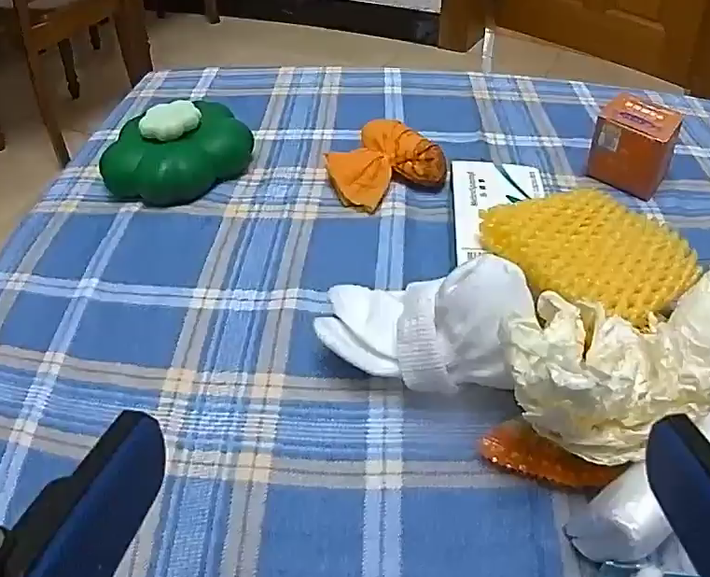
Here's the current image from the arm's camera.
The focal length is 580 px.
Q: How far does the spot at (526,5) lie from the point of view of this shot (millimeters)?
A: 1887
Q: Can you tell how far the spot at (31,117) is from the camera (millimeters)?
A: 1660
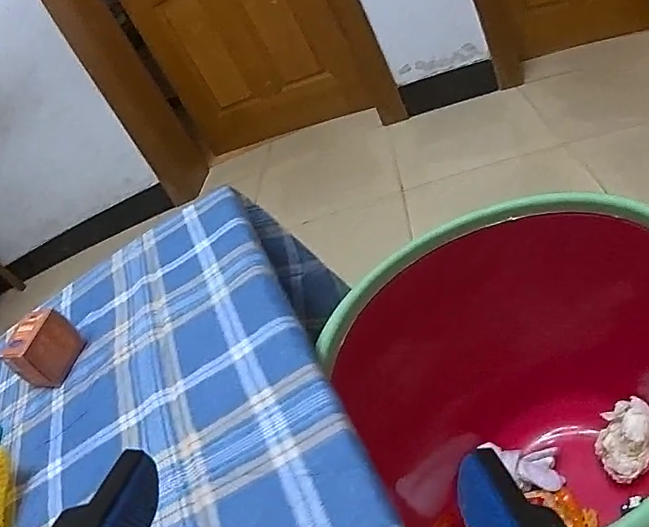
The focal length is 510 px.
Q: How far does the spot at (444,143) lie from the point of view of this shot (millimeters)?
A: 1544
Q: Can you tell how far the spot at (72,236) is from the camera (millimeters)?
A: 2122
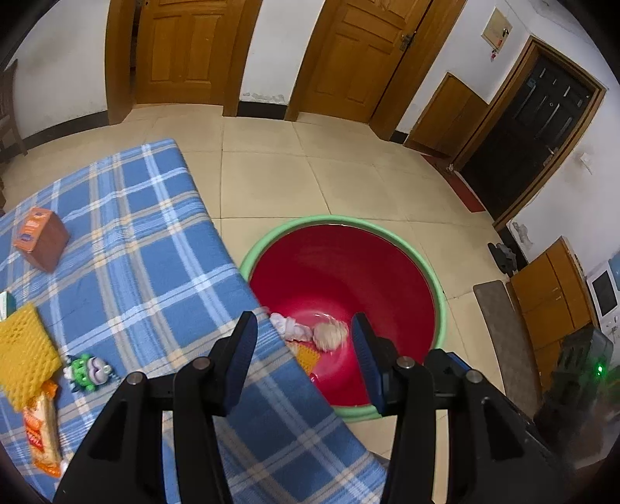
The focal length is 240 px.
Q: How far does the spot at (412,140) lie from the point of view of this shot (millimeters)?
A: 1931
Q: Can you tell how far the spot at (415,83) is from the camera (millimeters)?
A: 1394
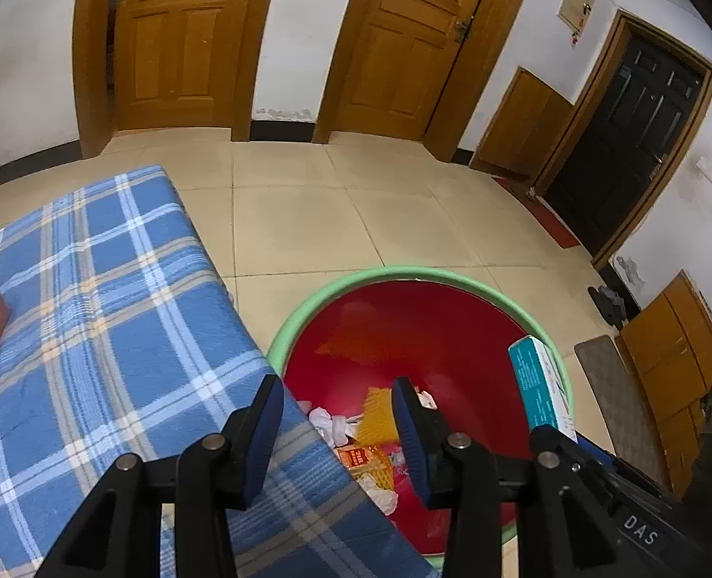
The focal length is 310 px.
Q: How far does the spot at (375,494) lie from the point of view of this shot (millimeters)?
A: 307
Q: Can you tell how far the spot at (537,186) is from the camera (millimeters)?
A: 2176
